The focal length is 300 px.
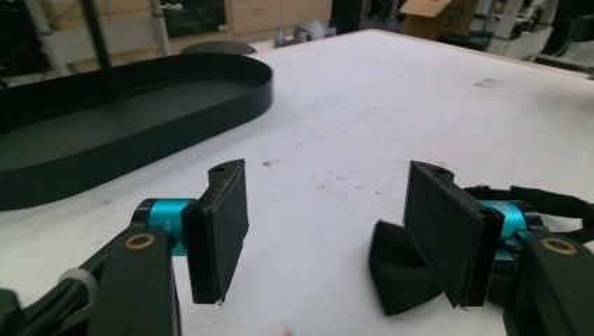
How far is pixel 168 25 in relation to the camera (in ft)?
7.96

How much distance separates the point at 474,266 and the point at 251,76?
35.4 cm

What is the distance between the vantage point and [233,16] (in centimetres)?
278.0

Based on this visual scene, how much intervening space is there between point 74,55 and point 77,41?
72 mm

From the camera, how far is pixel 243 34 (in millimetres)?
2924

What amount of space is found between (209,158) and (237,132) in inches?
1.90

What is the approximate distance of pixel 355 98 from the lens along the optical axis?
14.20 inches

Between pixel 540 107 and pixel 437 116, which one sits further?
pixel 540 107

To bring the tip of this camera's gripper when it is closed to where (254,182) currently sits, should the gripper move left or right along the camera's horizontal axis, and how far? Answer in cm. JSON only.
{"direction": "left", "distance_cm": 4.1}

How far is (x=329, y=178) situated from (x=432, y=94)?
0.23 metres

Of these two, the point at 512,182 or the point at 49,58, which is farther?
the point at 49,58

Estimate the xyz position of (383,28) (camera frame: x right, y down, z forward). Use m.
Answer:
(1.012, -1.603, 3.496)

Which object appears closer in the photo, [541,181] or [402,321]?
[402,321]

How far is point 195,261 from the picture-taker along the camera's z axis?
7.1cm

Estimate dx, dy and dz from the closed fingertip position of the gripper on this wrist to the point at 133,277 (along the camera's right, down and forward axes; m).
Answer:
(-0.040, 0.014, -0.057)

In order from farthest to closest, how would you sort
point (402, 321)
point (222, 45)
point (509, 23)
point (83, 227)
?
1. point (509, 23)
2. point (222, 45)
3. point (83, 227)
4. point (402, 321)

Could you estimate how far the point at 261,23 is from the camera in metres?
3.01

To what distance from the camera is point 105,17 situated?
6.352 feet

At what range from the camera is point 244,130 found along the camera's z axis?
0.941 ft

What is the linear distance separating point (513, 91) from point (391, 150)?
263 mm

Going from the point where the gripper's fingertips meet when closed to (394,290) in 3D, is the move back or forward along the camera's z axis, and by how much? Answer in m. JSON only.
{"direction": "forward", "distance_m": 0.037}

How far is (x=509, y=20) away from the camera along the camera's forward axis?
200.6cm

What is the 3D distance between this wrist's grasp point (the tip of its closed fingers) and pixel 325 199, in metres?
0.10

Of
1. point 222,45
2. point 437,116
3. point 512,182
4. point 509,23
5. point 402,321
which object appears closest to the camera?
point 402,321

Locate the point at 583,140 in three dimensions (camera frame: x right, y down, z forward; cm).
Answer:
(28.3, -2.6, 29.7)

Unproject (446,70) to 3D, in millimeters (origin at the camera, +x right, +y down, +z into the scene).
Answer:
(232, -149, 466)

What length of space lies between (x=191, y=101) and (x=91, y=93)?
0.335ft
